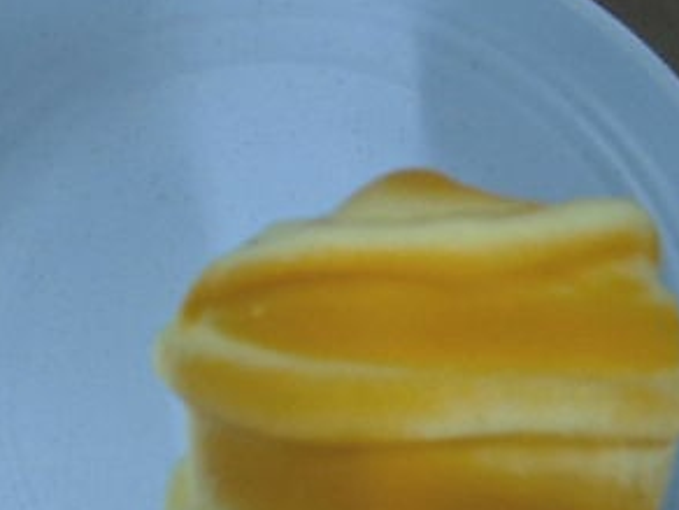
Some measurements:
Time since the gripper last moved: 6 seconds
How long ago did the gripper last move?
6 seconds
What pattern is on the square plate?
The plate isn't square; its visible rim is curved, and it looks plain.
Please report the distance between the lens and pixel [594, 501]. Answer in inches.
4.5 in
How far away does the point at [431, 473] sit from the point where this was shot? Answer in inches.
4.4 in
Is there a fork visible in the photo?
No
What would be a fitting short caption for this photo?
Layered food on a plate
how far is the point at [431, 473] from pixel [594, 501] in real life
Answer in inches.
0.7 in
